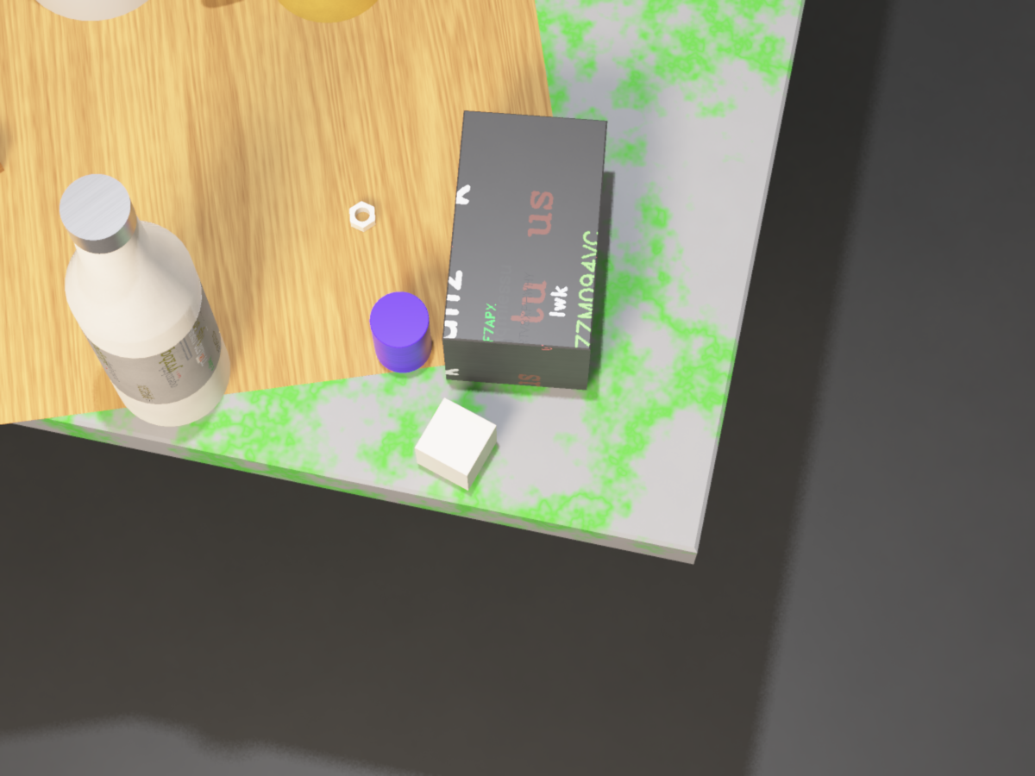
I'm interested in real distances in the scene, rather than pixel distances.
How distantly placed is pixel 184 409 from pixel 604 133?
0.830 feet

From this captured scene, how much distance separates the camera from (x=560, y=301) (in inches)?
45.35

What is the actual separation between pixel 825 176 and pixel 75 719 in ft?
2.44

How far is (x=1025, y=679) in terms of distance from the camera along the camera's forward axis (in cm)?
181.2

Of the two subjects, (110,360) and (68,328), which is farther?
(68,328)

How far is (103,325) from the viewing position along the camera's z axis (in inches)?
41.91

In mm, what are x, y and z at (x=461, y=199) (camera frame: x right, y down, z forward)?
(-28, -94, 1168)

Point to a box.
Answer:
(524, 250)

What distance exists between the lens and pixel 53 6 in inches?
49.78

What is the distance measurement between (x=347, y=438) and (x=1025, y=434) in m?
0.83

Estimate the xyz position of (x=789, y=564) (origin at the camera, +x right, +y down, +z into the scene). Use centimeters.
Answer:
(21.3, 13.8, 183.9)

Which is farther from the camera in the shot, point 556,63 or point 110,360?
point 556,63

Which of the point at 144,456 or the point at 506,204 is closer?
the point at 506,204

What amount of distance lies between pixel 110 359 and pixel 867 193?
37.94 inches

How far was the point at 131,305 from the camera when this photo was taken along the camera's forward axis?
1052 mm

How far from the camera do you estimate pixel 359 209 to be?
4.048 ft

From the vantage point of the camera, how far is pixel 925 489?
1.86 metres

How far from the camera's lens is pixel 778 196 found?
193.0 cm

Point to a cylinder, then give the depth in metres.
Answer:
(401, 332), 1.174 metres
